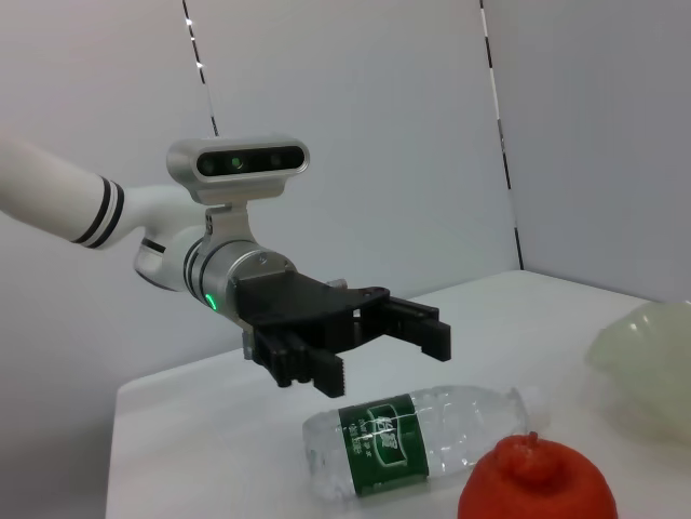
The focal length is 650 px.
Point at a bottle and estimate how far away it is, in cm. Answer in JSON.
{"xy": [387, 443], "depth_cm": 45.9}
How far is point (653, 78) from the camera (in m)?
0.66
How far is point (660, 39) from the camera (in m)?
0.64
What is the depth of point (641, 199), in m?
0.72
